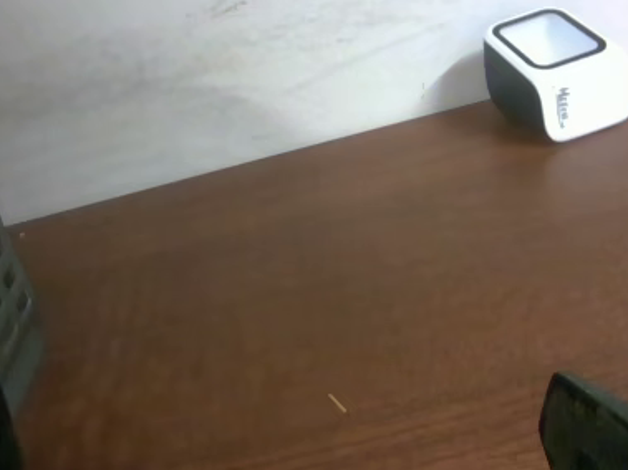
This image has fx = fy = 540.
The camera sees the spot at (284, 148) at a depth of 62.7 cm.
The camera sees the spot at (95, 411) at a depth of 34.3 cm.
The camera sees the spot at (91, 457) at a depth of 31.2 cm.
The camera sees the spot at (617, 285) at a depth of 33.6 cm.
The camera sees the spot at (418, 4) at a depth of 55.6 cm.
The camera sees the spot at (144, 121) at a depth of 59.1 cm.
